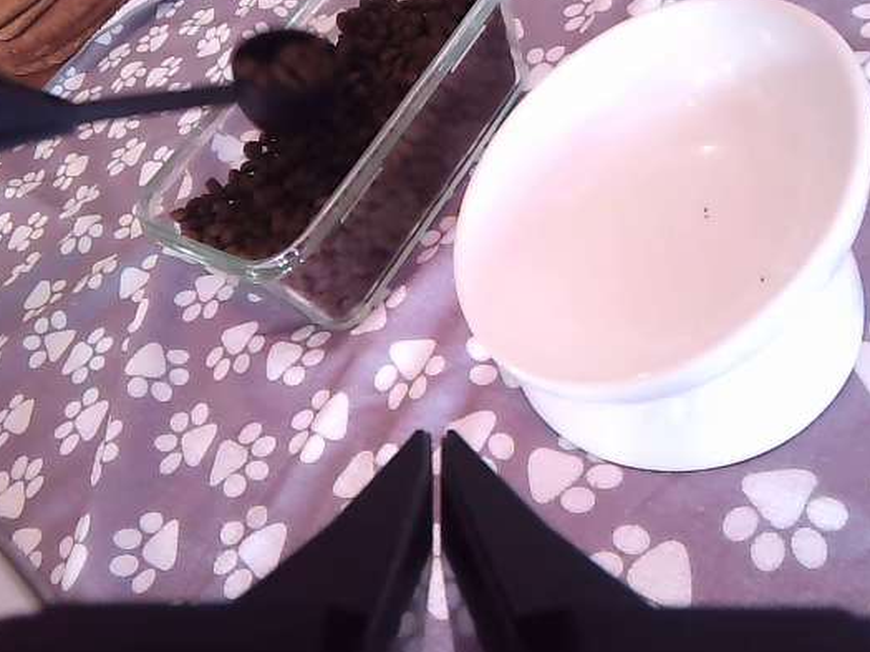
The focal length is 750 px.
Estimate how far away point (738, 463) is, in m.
0.235
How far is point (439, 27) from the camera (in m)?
0.355
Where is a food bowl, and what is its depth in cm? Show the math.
Pixel: (662, 213)
Endpoints: (646, 467), (678, 3)
Size in pixels = sqrt((678 - 646)**2 + (467 - 3)**2) = 465 px
Physical size ~ 14.8 cm
Depth = focal length * physical size / size in pixels = 750 * 14.8 / 465 = 23.9 cm
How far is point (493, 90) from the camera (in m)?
0.348
